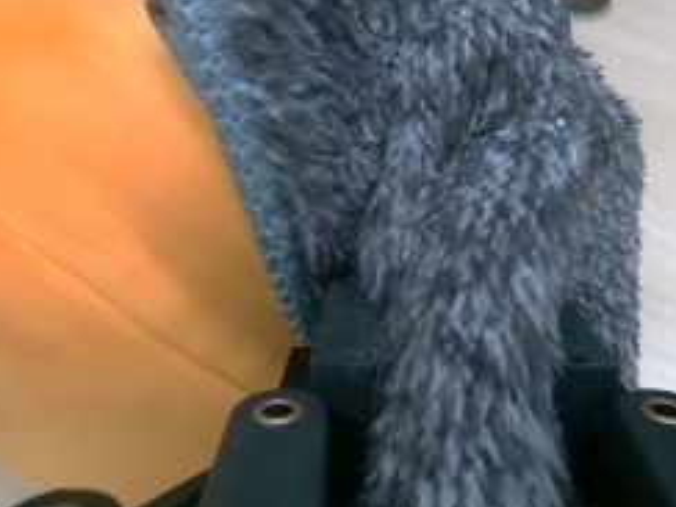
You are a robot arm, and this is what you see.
Tell me the distance between the camera and the grey fuzzy cloth near (452,123).
Options: 0.014 metres | 0.027 metres | 0.049 metres | 0.091 metres
0.091 metres
what depth is the spot at (513,67) at
Options: 0.063 metres | 0.091 metres | 0.131 metres | 0.189 metres
0.091 metres
For the log: distance between the spot at (9,192) and the grey fuzzy cloth near (452,123)?
Options: 0.203 metres | 0.140 metres | 0.067 metres | 0.097 metres
0.067 metres
